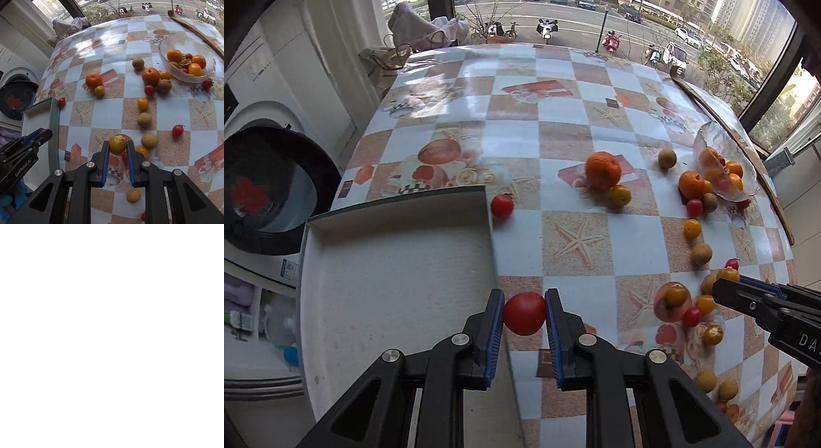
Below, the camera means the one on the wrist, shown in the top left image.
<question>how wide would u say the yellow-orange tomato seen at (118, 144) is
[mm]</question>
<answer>Around 18 mm, I'd say.</answer>
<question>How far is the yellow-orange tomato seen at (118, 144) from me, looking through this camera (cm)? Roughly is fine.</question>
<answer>11 cm, roughly.</answer>
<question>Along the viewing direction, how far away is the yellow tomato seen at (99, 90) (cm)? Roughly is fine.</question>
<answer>Around 22 cm.</answer>
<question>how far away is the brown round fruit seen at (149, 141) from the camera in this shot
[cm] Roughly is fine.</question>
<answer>Looks like 16 cm.</answer>
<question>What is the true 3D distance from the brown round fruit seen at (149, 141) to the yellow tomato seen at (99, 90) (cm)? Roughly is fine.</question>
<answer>~14 cm</answer>
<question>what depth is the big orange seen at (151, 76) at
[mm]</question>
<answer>Its depth is about 176 mm.</answer>
